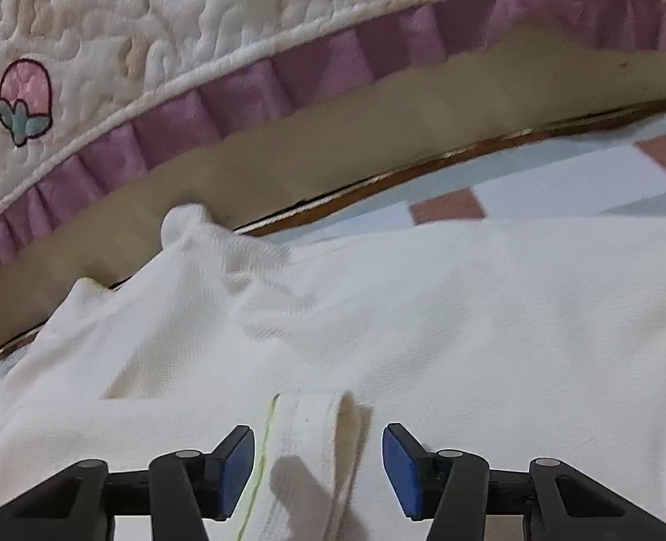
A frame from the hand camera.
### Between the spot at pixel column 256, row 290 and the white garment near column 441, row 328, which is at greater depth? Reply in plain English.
Farther: the spot at pixel column 256, row 290

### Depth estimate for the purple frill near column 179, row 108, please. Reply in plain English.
Roughly 0.297 metres from the viewpoint.

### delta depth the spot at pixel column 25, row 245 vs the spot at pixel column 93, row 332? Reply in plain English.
That's about 0.059 metres.

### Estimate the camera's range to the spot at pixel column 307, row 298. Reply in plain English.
About 0.247 metres.

